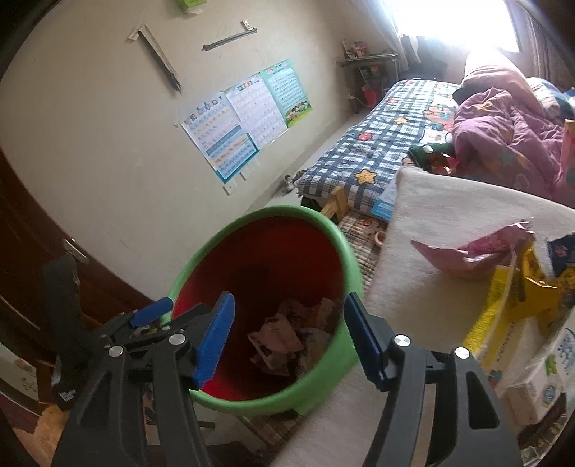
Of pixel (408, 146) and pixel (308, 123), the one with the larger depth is pixel (308, 123).
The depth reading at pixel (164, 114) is 103.1 centimeters.
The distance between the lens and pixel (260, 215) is 28.6 centimeters.
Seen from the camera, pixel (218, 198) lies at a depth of 152.2 centimeters.
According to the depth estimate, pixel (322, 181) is 88.7 centimeters from the camera.
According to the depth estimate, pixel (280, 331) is 34.0 centimeters from the camera.
